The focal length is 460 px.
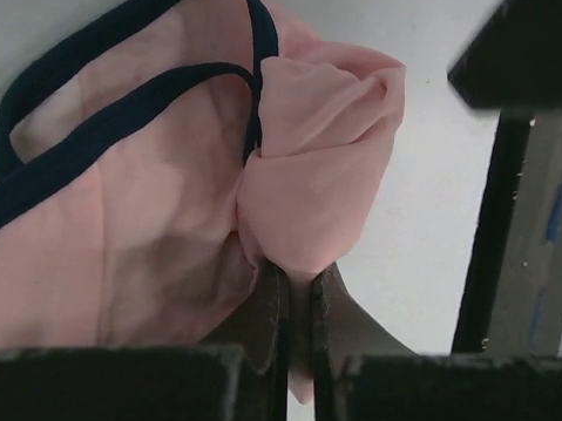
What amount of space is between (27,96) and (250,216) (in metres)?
0.06

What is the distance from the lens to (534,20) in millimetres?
82

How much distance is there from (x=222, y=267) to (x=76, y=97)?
0.06m

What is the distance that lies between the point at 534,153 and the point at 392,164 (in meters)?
0.13

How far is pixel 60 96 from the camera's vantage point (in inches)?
4.34

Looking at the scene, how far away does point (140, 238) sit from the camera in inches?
4.65

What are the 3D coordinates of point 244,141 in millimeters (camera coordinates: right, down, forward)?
(-11, -21, 138)

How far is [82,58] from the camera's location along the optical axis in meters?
0.11

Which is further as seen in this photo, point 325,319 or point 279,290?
point 279,290

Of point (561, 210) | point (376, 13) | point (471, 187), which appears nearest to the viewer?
point (376, 13)

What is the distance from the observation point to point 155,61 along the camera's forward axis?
0.399 ft

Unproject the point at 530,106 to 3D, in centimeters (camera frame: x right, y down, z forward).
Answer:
(4.9, -2.1, 8.7)

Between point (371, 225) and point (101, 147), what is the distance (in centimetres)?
11.7

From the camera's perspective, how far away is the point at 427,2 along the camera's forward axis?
191 mm

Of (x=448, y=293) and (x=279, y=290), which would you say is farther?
(x=448, y=293)

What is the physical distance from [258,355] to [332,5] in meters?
0.13

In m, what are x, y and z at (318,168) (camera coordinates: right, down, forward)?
(0.010, -0.011, 0.120)

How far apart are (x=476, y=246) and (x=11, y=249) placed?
9.59 inches

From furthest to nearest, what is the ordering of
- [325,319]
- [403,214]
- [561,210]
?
1. [561,210]
2. [403,214]
3. [325,319]

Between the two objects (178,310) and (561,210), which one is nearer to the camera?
(178,310)

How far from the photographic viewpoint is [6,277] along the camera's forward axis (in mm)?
95

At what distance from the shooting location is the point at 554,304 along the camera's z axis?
1.046ft

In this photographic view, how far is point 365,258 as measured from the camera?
19.1cm
